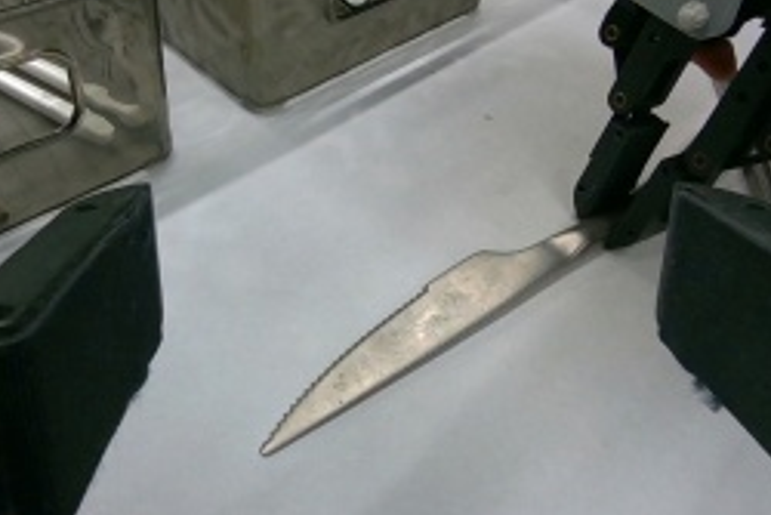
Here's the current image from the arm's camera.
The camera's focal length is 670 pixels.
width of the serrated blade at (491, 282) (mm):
18
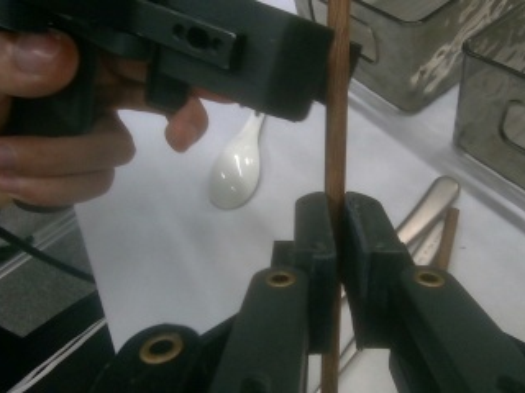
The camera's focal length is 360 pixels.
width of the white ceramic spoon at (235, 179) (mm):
30
